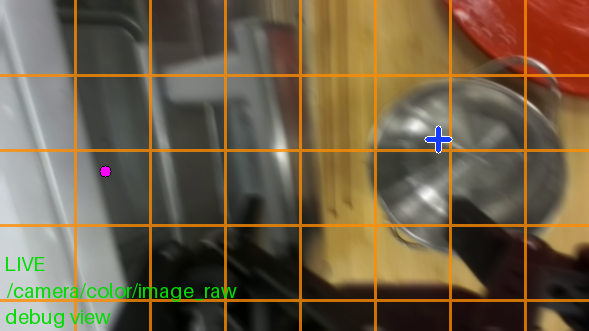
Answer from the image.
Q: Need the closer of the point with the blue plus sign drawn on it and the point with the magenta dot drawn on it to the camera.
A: The point with the blue plus sign drawn on it.
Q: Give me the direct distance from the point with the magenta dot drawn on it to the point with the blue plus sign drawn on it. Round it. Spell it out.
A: Thirty-six centimetres.
